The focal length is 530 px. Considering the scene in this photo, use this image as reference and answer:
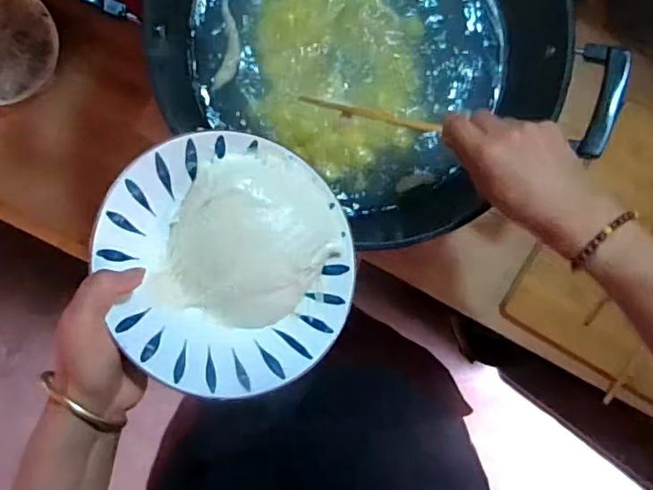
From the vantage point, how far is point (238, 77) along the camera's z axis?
20.70 inches

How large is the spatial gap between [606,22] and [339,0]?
40.2 centimetres

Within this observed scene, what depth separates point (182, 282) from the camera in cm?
41.7

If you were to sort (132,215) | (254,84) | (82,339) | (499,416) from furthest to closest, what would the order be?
(499,416) > (254,84) > (132,215) > (82,339)

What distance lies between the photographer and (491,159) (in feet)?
1.305

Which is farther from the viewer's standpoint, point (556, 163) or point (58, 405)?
point (556, 163)

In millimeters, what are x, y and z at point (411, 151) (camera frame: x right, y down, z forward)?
(89, -99, 559)

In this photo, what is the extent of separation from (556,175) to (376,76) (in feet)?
0.741

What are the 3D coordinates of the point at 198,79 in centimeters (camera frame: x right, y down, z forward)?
(-12.5, -16.2, 51.6)

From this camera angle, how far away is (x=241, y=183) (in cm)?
39.4

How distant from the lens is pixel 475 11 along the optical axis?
55.2 cm

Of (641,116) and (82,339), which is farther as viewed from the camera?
(641,116)

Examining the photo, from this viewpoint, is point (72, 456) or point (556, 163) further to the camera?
point (556, 163)

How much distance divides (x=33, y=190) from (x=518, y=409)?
152.4 cm

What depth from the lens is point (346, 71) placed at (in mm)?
541

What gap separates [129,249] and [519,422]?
1.646 m

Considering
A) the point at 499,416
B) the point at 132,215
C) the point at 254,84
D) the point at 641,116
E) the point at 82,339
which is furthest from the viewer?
the point at 499,416

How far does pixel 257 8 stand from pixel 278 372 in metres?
0.354

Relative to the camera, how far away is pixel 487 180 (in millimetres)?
411

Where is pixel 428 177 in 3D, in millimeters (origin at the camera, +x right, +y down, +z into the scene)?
(108, -72, 563)

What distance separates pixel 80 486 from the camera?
0.340 metres

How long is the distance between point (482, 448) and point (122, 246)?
1645mm

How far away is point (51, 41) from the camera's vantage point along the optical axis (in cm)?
79.4
